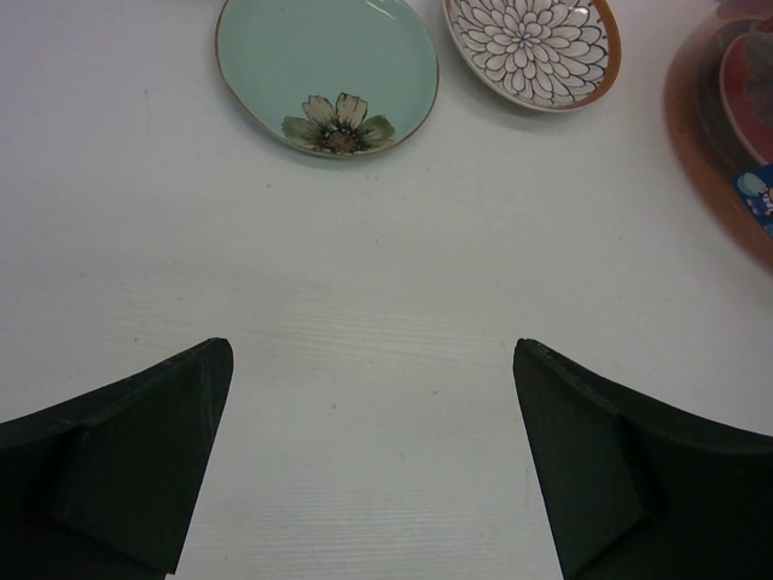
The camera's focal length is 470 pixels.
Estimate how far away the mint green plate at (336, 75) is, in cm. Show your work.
Physical span ≈ 18.9 cm
Edge pixels: (224, 78), (437, 78)
Span in pixels = 437 - 224 = 213 px
Depth = focal length × physical span / span in pixels = 470 × 18.9 / 213 = 41.7 cm
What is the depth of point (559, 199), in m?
0.464
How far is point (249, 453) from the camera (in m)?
0.339
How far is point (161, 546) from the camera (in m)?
0.105
